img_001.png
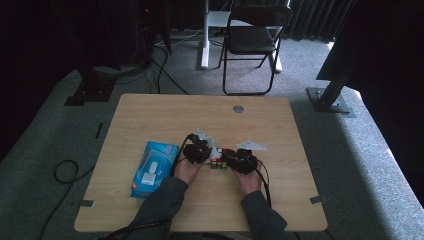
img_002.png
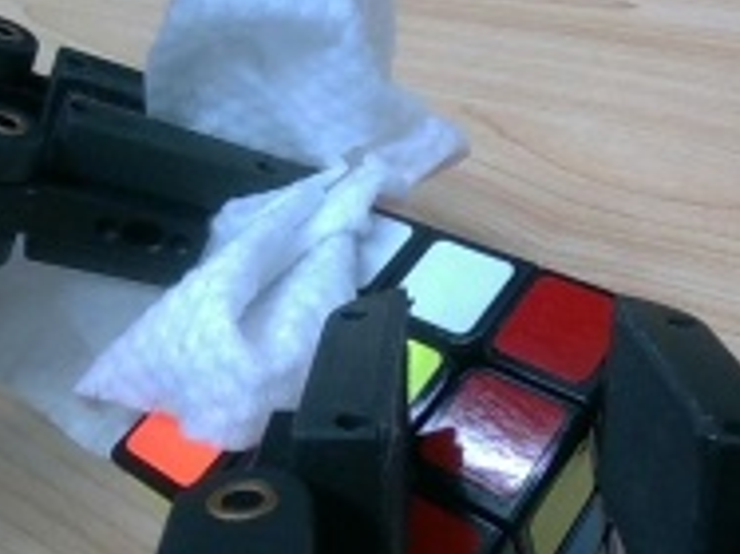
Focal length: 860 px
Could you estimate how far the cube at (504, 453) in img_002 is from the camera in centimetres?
8.9 centimeters
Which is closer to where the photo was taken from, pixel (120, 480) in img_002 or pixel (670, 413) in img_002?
Pixel (670, 413) in img_002
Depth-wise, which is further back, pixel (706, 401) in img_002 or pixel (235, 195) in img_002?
Pixel (235, 195) in img_002
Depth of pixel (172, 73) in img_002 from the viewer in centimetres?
12.8 centimeters
